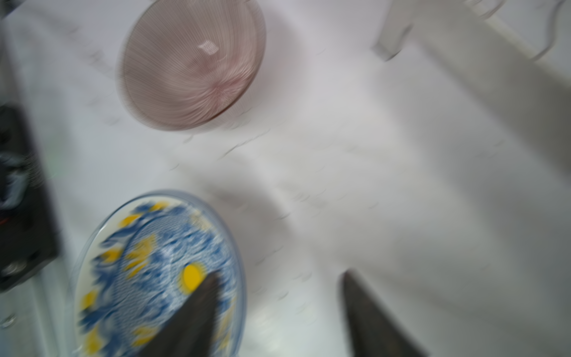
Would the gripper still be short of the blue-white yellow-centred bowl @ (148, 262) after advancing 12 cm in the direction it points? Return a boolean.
false
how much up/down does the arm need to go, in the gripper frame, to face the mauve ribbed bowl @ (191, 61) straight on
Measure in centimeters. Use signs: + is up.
+8.7
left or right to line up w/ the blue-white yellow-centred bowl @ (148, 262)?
left
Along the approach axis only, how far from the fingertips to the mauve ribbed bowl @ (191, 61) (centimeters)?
15.3
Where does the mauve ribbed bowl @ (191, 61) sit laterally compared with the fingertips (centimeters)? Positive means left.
+8.0
